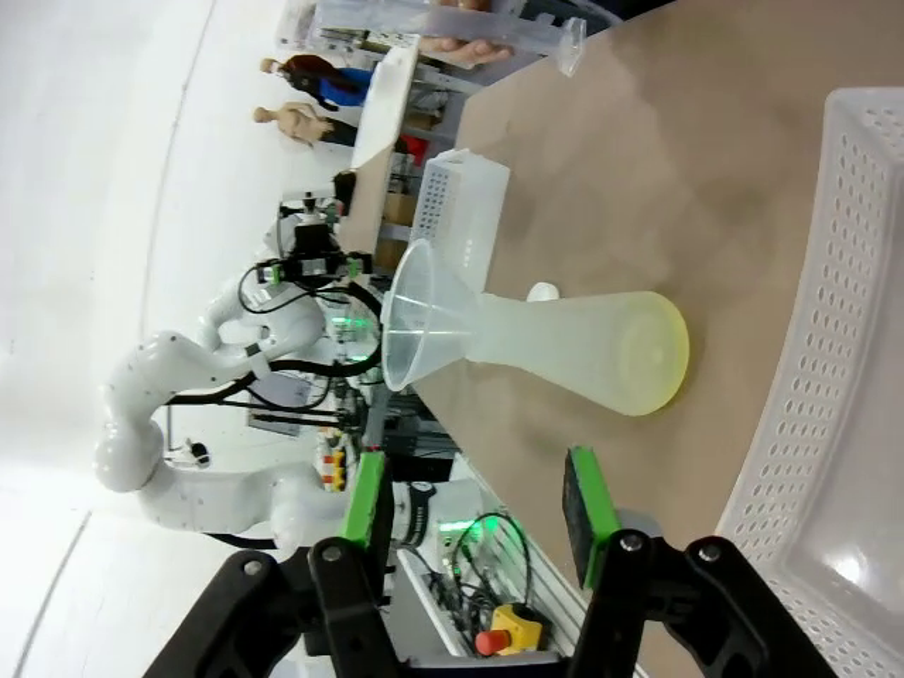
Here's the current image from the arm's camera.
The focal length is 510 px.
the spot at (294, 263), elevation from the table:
11.0 inches
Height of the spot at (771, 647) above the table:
8.9 inches
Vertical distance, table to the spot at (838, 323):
1.6 inches
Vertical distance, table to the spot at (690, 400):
0.0 inches
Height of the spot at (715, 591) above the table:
8.8 inches
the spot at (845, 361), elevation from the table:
0.9 inches
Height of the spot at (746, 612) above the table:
8.8 inches
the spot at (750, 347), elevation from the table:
0.0 inches
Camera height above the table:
12.1 inches
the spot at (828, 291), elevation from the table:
2.4 inches
